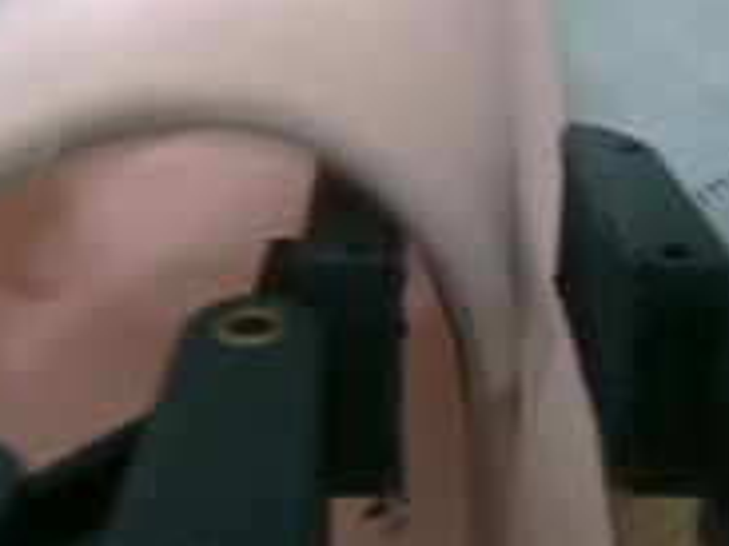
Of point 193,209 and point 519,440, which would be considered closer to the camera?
point 519,440

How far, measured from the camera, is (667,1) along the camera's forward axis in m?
0.156

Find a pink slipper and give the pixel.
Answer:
(181, 133)

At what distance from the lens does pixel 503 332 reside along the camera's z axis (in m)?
0.091

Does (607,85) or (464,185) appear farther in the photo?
(607,85)

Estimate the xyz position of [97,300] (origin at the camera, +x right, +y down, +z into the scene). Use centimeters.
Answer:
(-4.5, 0.4, 15.0)

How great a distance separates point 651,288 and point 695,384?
0.036 feet

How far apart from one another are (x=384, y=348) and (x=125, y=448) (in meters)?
0.024

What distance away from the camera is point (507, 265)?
3.67 inches

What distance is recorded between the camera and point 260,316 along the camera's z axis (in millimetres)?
79

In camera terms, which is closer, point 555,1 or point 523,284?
point 523,284

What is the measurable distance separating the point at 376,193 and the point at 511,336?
0.021 m

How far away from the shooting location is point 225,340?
0.247 ft

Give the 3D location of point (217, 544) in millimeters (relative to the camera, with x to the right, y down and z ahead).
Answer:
(-9, 17, 55)

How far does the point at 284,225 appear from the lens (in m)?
0.151

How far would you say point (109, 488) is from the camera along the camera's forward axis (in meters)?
0.072

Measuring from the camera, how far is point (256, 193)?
0.510ft

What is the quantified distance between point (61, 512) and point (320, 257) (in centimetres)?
3.0
